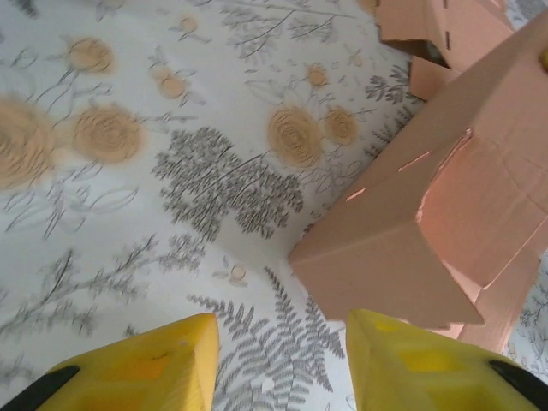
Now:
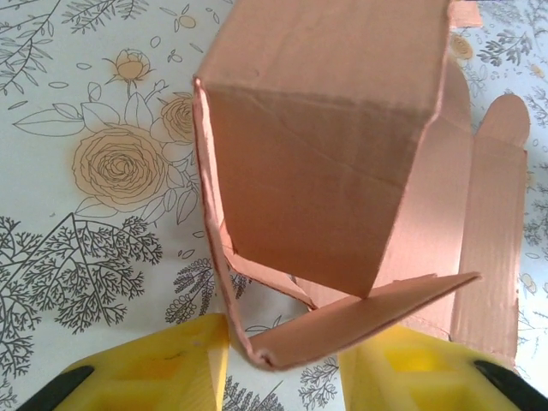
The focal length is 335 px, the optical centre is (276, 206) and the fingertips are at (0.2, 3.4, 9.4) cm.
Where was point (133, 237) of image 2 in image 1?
[289, 188]
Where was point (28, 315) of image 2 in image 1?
[222, 208]
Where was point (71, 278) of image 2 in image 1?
[250, 197]
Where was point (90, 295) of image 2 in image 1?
[257, 213]
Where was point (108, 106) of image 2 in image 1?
[298, 96]
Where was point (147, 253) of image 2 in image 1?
[294, 203]
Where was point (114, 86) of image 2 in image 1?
[304, 84]
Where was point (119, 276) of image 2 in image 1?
[275, 209]
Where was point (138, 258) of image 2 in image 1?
[288, 203]
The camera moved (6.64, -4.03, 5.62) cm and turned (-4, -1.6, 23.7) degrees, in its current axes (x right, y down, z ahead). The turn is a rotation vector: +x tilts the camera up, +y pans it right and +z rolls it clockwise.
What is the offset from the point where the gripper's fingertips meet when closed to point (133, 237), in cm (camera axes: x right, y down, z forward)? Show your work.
In image 1: (289, 188)
Lens distortion: small
Corrected for the turn = (289, 188) rotated by (4, 1.6, -23.7) degrees = (285, 159)
Parallax in x = 285 - 133 = 152 px
Pixels from centre = 285 - 276 = 9 px
Depth = (focal length · move right - pixels from centre · move ahead) / parallax = (335 · 6.64 - 9 · 5.62) / 152 = (2224.4 - 50.58) / 152 = 2173.82 / 152 = 14.3 cm
Right of the camera = (x - centre x) · depth / focal length = (133 - 276) · 14.3 / 335 = -6.1 cm
Down from the camera = (y - centre y) · depth / focal length = (237 - 206) · 14.3 / 335 = 1.3 cm
Offset = (right, down, depth) - fingertips = (-6.1, 1.3, 14.3) - (0.2, 3.4, 9.4) = (-6.3, -2.1, 4.9) cm
If I closed now, would that point be between the fingertips? no
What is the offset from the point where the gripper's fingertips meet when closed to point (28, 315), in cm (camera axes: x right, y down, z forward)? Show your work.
In image 1: (222, 208)
Lens distortion: small
Corrected for the turn = (222, 208) rotated by (4, 1.6, -23.7) degrees = (232, 205)
Parallax in x = 232 - 28 = 204 px
Pixels from centre = 232 - 276 = -44 px
Depth = (focal length · move right - pixels from centre · move ahead) / parallax = (335 · 6.64 - (-44) · 5.62) / 204 = (2224.4 - (-247.28)) / 204 = 2471.68 / 204 = 12.1 cm
Right of the camera ≈ -9.1 cm
Down from the camera ≈ 4.0 cm
Offset = (right, down, depth) - fingertips = (-9.1, 4.0, 12.1) - (0.2, 3.4, 9.4) = (-9.3, 0.6, 2.7) cm
If I closed now, would that point be between the fingertips? no
